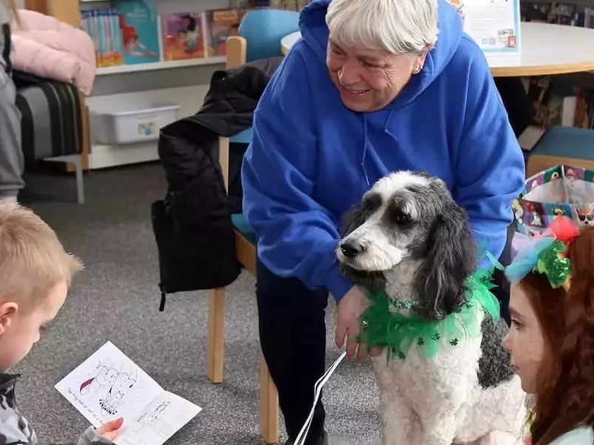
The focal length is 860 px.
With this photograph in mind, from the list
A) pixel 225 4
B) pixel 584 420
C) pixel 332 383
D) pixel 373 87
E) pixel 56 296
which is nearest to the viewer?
pixel 584 420

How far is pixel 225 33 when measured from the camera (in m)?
4.04

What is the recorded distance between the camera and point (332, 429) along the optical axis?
1.98 metres

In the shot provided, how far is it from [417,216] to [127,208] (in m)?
2.28

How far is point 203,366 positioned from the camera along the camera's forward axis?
2.27m

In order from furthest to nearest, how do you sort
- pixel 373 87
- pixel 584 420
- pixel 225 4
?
pixel 225 4 → pixel 373 87 → pixel 584 420

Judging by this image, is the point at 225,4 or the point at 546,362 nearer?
the point at 546,362

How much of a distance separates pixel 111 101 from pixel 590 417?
3.22 metres

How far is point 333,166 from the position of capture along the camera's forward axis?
61.6 inches

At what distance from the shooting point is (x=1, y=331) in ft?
3.96

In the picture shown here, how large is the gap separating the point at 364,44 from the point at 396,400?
615 millimetres

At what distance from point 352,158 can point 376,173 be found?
0.17 ft

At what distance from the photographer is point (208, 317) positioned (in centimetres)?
230

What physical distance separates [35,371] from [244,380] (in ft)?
1.78

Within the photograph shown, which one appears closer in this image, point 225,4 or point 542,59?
point 542,59

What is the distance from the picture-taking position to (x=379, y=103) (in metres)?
1.54

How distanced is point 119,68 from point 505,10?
207 cm

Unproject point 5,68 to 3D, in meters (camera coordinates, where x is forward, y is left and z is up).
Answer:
(3.09, 1.05, 0.55)

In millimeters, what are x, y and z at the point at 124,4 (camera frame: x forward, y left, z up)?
(3827, 767, 969)

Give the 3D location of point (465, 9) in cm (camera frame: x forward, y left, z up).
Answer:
(223, -44, 55)

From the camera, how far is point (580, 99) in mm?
3754

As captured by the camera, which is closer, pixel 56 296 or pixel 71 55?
pixel 56 296

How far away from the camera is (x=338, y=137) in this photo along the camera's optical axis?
1.56 metres
